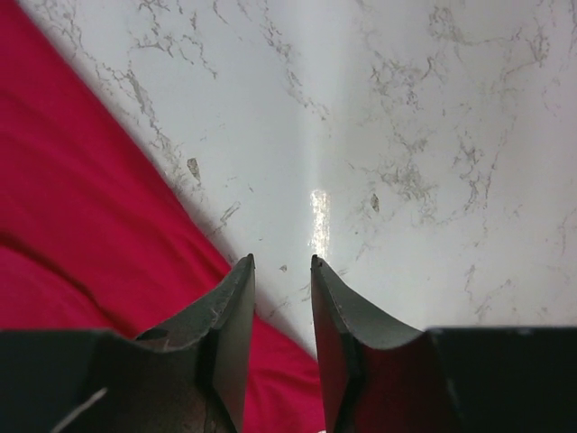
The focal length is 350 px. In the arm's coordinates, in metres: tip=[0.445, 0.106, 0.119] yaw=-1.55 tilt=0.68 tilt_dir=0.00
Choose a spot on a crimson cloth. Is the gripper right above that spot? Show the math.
Crimson cloth: at (103, 250)
Going straight down, the gripper lands at: (281, 219)
Error right in the image ≈ -0.126 m
Error up in the image ≈ -0.019 m
Image right, in the arm's axes = (cos(yaw), sin(yaw)) = (cos(-1.55), sin(-1.55)) = (0.021, -1.000)
Image up, in the arm's axes = (-sin(yaw), cos(yaw)) = (1.000, 0.021)
Move = error right * image right + error up * image up = -0.126 * (0.021, -1.000) + (-0.019) * (1.000, 0.021) = (-0.022, 0.126) m
New position = tip + move = (0.445, 0.106) + (-0.022, 0.126) = (0.423, 0.232) m
Distance to move = sqrt((-0.022)^2 + 0.126^2) = 0.128 m
Lined up (within 0.02 m)? 0.128 >= 0.02, so no
